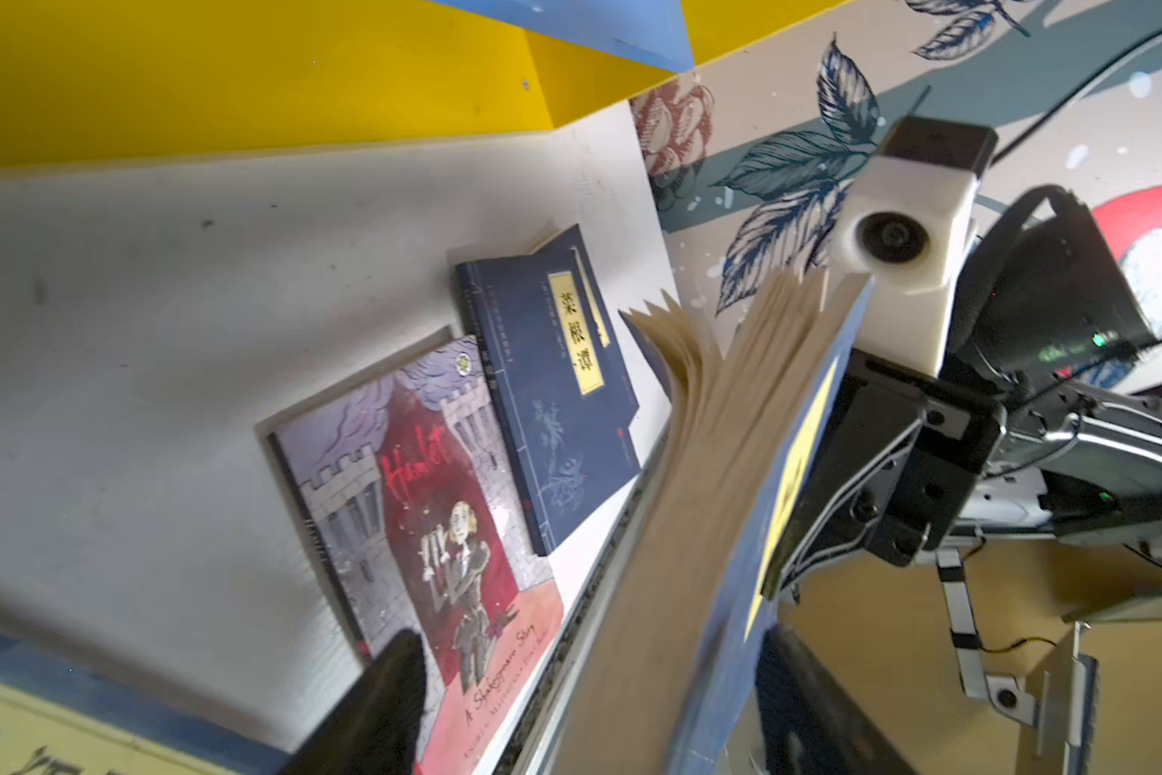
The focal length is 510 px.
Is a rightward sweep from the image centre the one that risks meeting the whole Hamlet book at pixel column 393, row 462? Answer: No
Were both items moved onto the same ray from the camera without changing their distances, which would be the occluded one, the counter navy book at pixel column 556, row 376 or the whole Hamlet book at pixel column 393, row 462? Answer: The counter navy book
